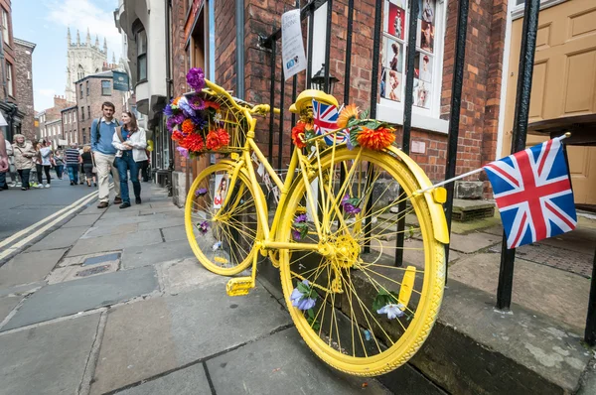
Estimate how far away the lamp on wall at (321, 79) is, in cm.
164.8
